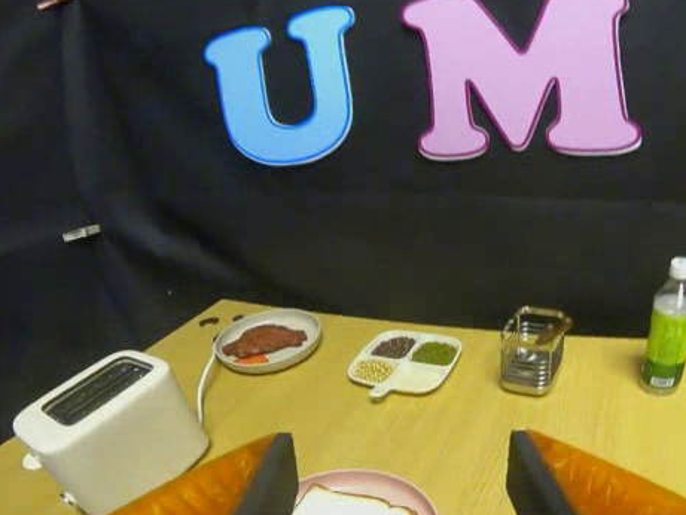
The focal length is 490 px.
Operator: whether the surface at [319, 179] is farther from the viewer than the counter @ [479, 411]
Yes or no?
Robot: yes
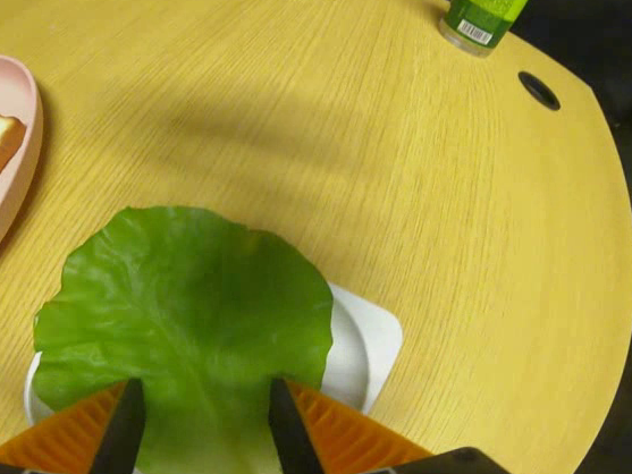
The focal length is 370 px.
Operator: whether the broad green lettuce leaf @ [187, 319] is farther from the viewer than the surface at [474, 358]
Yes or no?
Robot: no
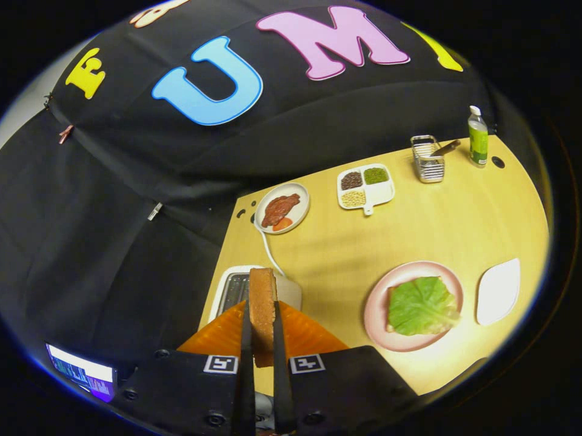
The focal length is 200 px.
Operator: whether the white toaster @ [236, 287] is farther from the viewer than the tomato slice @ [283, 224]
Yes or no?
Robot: no
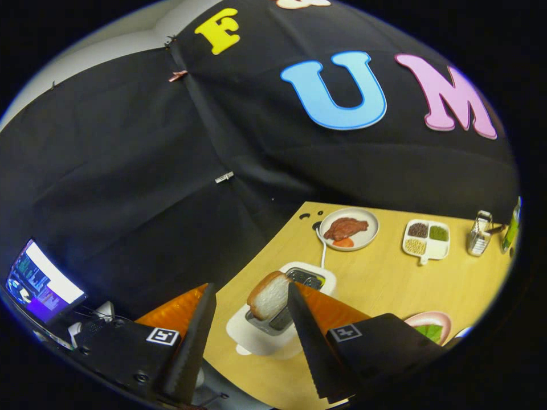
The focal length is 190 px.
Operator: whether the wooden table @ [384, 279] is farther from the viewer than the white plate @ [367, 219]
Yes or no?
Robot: no
